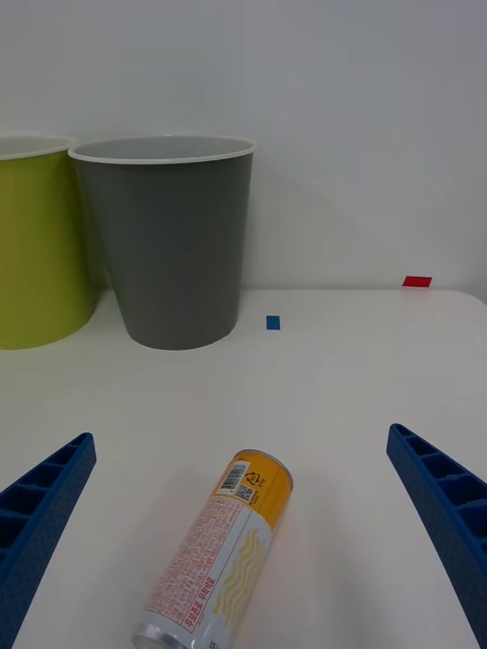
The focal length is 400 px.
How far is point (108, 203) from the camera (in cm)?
40.1
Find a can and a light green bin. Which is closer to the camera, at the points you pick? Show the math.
Can: pixel (205, 591), depth ≈ 22.1 cm
Light green bin: pixel (45, 282), depth ≈ 47.5 cm
Comparison: 22.1 < 47.5
Closer to the camera: can
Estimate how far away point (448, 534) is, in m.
0.095
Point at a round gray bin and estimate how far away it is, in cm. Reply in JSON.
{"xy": [171, 230], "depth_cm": 41.0}
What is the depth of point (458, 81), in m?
0.500
